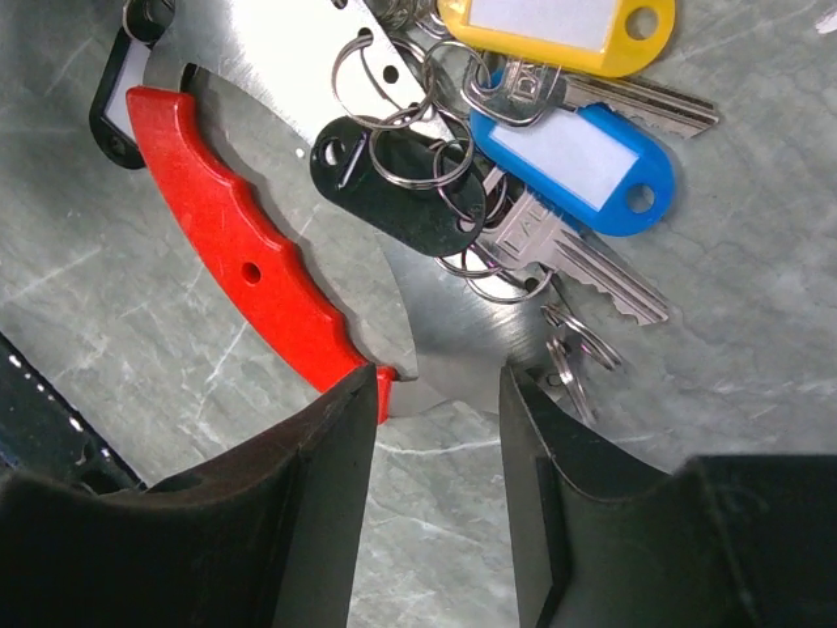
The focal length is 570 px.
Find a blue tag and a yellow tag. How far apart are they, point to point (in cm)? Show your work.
Blue tag: at (582, 157), depth ≈ 12.3 cm
Yellow tag: at (602, 38), depth ≈ 11.4 cm
Offset in the image plane ≈ 2.2 cm
Depth offset = 12.3 - 11.4 = 0.9 cm
Total distance = √(offset in the image plane² + depth offset²) = √(2.2² + 0.9²) = 2.4 cm
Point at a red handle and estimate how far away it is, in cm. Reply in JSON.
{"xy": [251, 258], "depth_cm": 16.5}
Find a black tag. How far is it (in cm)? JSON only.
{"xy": [406, 212], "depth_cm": 13.9}
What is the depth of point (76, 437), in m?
0.251
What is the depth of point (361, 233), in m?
0.156
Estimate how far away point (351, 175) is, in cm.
13.8
